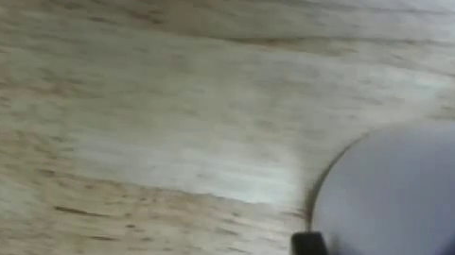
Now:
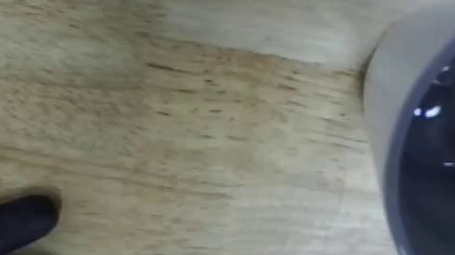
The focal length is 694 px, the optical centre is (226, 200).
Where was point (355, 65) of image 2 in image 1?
[303, 204]
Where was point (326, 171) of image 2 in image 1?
out of view
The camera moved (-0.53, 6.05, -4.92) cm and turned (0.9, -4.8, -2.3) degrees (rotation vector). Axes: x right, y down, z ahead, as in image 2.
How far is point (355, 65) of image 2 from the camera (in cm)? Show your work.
Match in image 1: (303, 204)
Lens distortion: small
Corrected for the turn = (303, 204) rotated by (-0.9, 4.8, 2.3) degrees = (362, 219)
Disparity in y = 219 - 65 = 154 px
Pixels from centre = 219 - 200 = 19 px
Depth = (focal length * move down - pixels from centre * move ahead) / disparity = (694 * 6.05 - 19 * (-4.92)) / 154 = (4198.7 - (-93.48)) / 154 = 4292.18 / 154 = 27.9 cm
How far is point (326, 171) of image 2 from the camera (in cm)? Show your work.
Match in image 1: out of view, so can't triangulate
Depth by eye: about 28.6 cm
